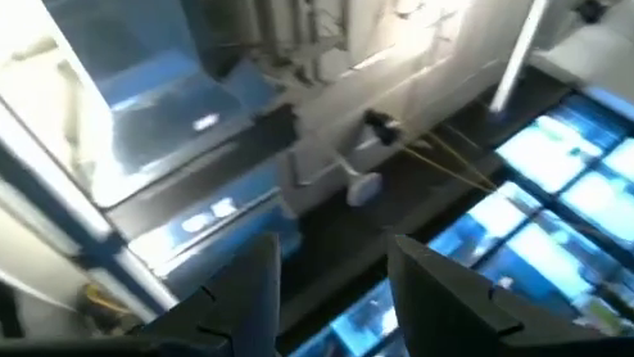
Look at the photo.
Range to the point at x=243, y=31, in m? A rough figure will do.
Answer: 1.9 meters.
Ranking the point at x=172, y=231 and the point at x=528, y=45 by distance from the camera, which comes out farther?
Answer: The point at x=528, y=45.
Estimate how far from the lens the point at x=307, y=344 is. Report lengths in m. A rough figure will do.
Answer: 2.9 meters.
What is the depth value of the point at x=632, y=275, in m? A rough figure will do.
Answer: 3.0 meters.
The point at x=51, y=231 is how far from the camera, in m? A rough figure will do.
Answer: 1.5 meters.
please estimate depth for the point at x=148, y=251
Report lengths in m. A rough figure will do.
Answer: 2.3 meters.
